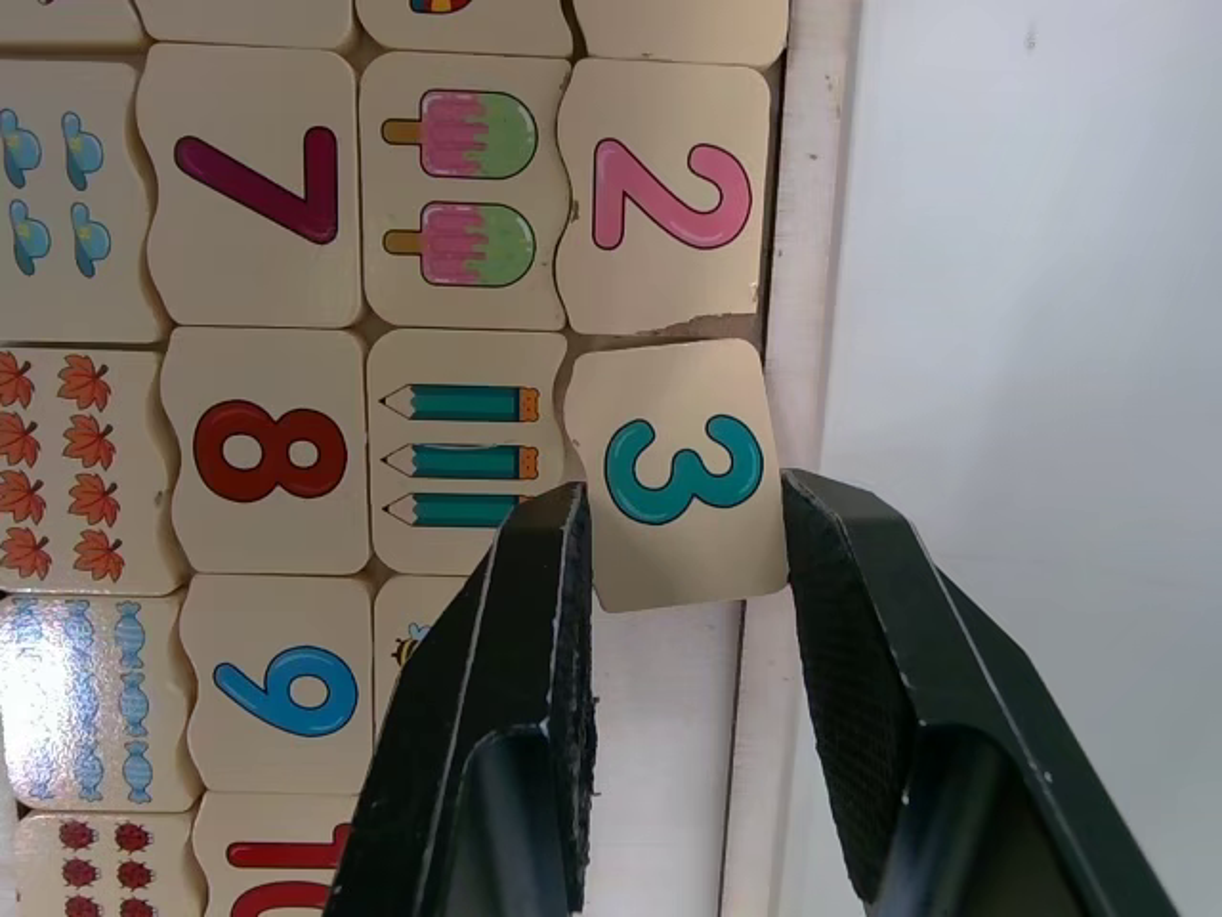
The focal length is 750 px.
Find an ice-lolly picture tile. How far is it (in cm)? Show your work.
Pixel: (249, 128)
Edges: (249, 48), (249, 325)
Size in the image = 325 - 48 = 277 px
Actual size ~ 3.5 cm
Depth = focal length * actual size / size in the image = 750 * 3.5 / 277 = 9.5 cm
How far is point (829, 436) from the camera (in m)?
0.109
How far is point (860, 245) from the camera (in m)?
0.104
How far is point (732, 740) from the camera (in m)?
0.118
